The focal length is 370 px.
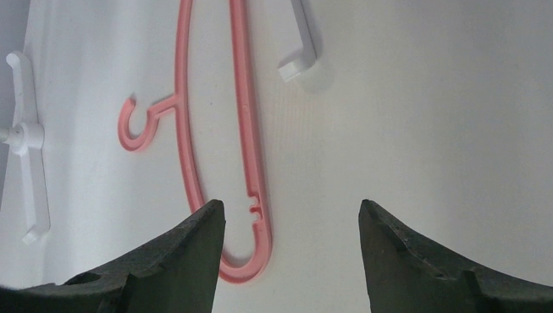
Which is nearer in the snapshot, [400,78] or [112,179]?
[400,78]

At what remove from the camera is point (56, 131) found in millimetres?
602

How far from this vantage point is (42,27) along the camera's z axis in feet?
2.289

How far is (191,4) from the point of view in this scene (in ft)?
1.458

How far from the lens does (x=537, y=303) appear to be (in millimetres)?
43

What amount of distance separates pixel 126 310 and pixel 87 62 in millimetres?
603

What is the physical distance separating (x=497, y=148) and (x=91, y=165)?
498mm

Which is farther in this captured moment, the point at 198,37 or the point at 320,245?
the point at 198,37

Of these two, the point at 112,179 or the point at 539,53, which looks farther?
the point at 112,179

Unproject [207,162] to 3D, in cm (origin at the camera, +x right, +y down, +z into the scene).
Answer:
(-7.3, 0.7, 39.1)

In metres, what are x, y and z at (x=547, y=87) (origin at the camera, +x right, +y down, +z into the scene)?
(0.173, -0.044, 0.223)

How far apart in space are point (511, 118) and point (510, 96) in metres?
0.015

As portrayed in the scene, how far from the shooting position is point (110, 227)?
475 mm

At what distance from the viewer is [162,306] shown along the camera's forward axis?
78 mm

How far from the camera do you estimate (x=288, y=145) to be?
0.332 m

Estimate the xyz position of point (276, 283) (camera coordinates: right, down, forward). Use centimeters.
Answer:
(0.0, 11.2, 31.9)

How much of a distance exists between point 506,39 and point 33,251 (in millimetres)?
683

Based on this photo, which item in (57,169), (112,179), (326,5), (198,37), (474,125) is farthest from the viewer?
(57,169)

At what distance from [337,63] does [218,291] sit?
0.243 meters

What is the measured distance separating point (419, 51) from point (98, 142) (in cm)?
43.8

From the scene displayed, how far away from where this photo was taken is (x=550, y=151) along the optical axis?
0.216m

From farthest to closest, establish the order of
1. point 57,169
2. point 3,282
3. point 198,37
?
point 3,282
point 57,169
point 198,37

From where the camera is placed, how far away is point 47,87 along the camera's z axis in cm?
64.6
